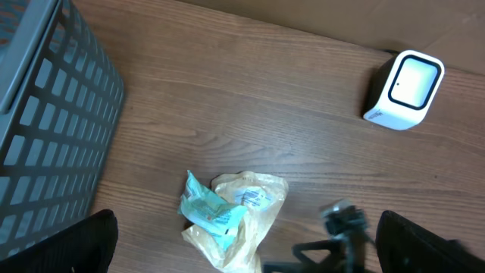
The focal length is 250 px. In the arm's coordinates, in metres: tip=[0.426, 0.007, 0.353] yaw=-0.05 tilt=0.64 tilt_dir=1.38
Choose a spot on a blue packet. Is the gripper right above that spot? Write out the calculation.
Blue packet: pixel (214, 214)
Spot straight below the gripper: (222, 190)
Gap right in the picture ≈ -0.011 m
Gap up in the picture ≈ -0.035 m
Picture right, in the arm's axes = (cos(yaw), sin(yaw)) = (cos(-0.05), sin(-0.05)) = (0.999, -0.050)
Picture up, in the arm's axes = (-sin(yaw), cos(yaw)) = (0.050, 0.999)
Move = gap right × picture right + gap up × picture up = -0.011 × (0.999, -0.050) + (-0.035) × (0.050, 0.999) = (-0.013, -0.034) m
New position = tip + move = (0.426, 0.007) + (-0.013, -0.034) = (0.413, -0.027) m
Distance to move = √((-0.013)² + (-0.034)²) = 0.036 m
Lined up (within 0.02 m)? 0.036 ≥ 0.02, so no
